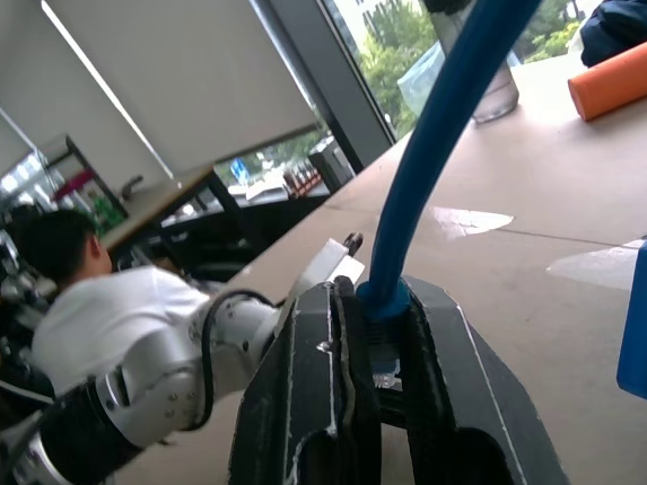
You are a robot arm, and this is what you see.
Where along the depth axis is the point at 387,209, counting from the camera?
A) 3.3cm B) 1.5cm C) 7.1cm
C
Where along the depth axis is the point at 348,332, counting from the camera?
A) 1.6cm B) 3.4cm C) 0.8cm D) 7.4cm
D
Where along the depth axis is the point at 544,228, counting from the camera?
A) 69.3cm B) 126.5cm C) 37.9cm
C
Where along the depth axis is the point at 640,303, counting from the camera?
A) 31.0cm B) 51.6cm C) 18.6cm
C
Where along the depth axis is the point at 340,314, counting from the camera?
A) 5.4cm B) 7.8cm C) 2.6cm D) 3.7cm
B
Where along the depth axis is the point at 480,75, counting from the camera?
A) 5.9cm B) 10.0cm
A
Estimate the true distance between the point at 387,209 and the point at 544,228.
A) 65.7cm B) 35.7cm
B
